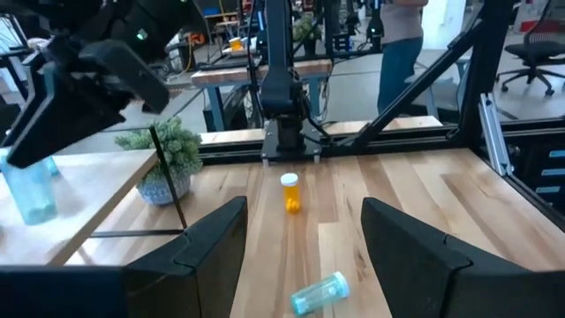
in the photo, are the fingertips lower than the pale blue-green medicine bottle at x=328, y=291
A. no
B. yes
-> A
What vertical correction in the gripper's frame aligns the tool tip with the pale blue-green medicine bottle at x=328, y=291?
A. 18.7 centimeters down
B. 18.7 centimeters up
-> A
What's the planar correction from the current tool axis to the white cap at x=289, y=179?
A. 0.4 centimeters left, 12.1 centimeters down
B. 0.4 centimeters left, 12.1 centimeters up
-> A
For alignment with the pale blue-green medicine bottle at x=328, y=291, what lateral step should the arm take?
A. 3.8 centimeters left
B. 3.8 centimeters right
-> B
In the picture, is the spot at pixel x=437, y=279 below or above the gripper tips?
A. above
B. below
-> B
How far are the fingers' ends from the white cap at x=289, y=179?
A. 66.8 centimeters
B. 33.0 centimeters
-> B
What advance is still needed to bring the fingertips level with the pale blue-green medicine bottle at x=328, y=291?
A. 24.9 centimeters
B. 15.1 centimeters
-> B
